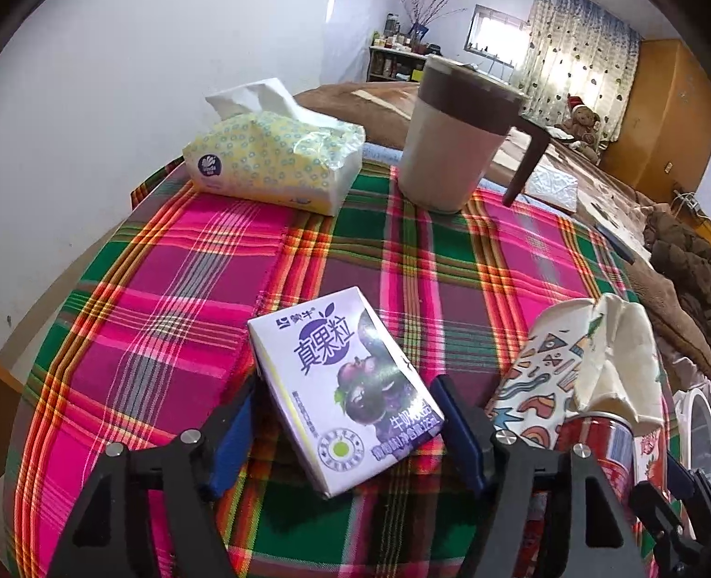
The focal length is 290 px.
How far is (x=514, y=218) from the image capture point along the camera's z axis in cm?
26.5

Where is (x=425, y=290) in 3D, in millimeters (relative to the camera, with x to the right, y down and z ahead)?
(44, 1, 178)

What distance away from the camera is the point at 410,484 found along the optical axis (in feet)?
0.335

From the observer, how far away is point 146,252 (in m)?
0.162

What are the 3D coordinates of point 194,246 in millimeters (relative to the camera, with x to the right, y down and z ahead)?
(-109, -31, 172)

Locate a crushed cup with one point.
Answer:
(555,370)

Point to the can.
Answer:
[602, 440]

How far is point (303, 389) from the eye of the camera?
3.48 inches

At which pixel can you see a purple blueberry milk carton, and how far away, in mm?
(347, 394), 90 mm

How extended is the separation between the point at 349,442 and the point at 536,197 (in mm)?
407

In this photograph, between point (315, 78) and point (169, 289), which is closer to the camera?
point (169, 289)

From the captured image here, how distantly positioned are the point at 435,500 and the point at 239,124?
0.267 metres

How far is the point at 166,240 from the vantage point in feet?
0.561

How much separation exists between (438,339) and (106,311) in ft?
0.667

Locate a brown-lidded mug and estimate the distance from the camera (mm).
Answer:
(453,138), 188 mm

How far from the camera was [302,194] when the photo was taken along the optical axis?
0.635ft

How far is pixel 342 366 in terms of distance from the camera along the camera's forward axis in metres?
0.096

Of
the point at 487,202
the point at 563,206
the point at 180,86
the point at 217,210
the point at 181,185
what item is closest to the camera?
the point at 217,210

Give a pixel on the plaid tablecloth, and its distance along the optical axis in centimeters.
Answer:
(175,287), 14.8 centimeters

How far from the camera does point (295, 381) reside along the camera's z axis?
90mm

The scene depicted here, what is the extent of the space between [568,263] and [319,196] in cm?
25.7

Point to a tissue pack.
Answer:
(272, 162)

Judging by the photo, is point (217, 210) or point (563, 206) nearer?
point (217, 210)
